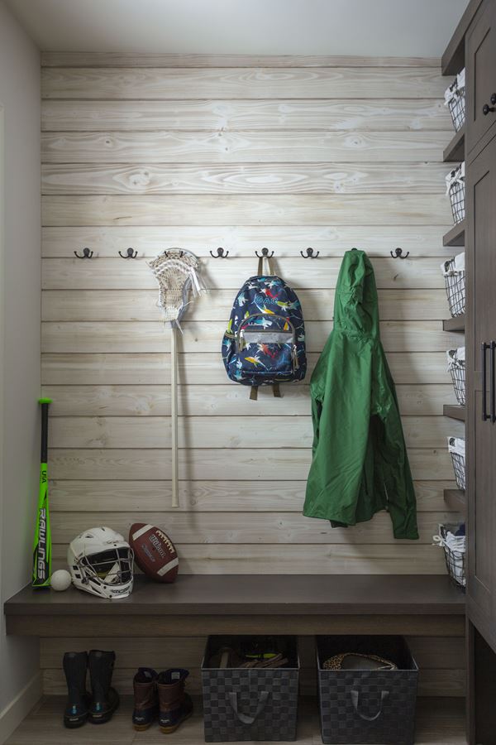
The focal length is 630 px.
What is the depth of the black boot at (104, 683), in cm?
240.2
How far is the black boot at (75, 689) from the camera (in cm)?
237.9
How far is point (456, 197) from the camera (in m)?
2.432
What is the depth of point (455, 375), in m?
2.414
